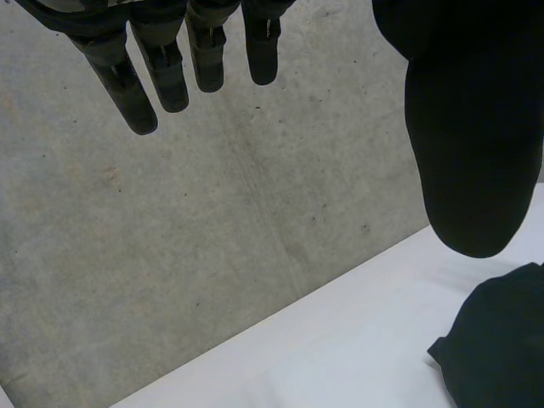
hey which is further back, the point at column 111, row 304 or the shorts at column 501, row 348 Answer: the point at column 111, row 304
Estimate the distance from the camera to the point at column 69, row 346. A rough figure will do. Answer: 63 centimeters
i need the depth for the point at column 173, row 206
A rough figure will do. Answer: 67 centimeters
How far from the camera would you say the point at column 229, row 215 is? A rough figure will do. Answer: 70 centimeters
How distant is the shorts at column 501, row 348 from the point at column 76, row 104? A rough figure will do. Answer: 73 centimeters
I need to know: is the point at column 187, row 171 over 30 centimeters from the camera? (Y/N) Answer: Y
